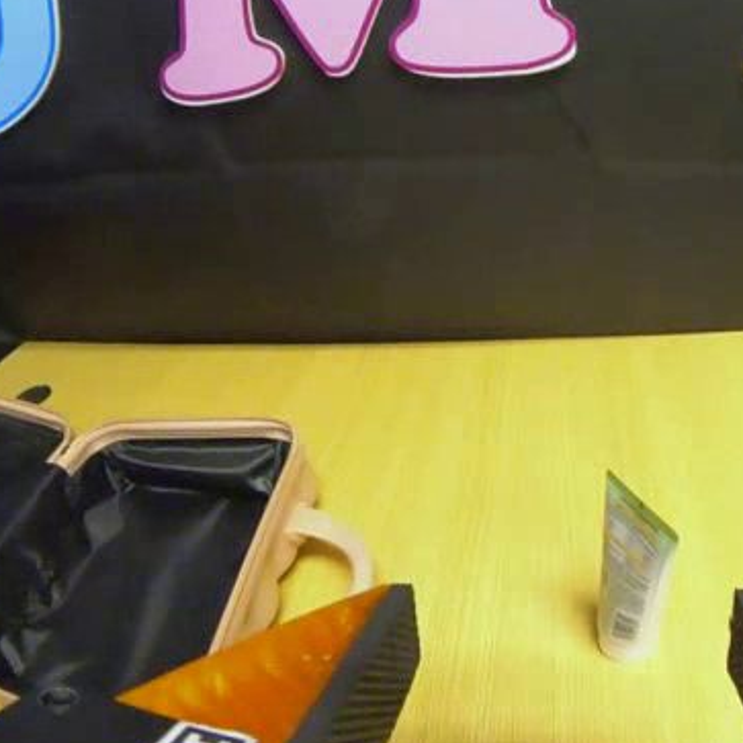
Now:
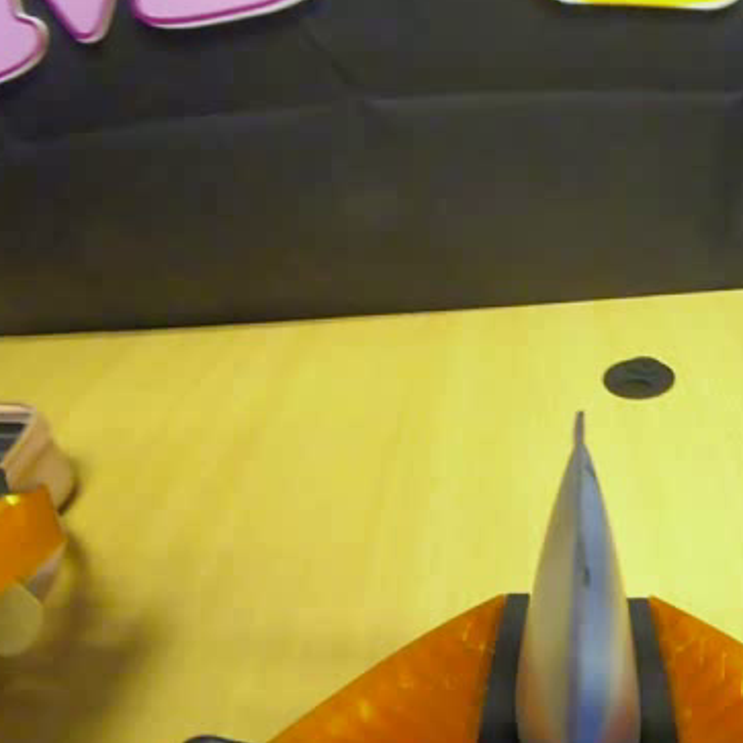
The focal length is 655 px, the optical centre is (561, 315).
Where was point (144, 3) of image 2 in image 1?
[401, 47]
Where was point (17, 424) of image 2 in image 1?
[255, 440]
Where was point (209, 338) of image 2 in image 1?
[394, 354]
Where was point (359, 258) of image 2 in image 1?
[555, 290]
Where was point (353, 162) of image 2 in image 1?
[569, 209]
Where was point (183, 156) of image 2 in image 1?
[409, 190]
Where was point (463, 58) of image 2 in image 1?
[678, 129]
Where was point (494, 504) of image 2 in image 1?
[719, 499]
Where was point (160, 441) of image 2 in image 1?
[387, 452]
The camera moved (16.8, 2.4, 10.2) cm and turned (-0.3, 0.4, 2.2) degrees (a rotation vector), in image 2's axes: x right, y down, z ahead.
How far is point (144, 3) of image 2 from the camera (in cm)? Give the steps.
In image 1: (401, 47)
Lens distortion: too large to triangulate
Depth by eye ≈ 36.6 cm
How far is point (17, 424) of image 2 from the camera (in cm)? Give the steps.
In image 1: (255, 440)
Lens distortion: too large to triangulate
Depth by eye ≈ 34.6 cm
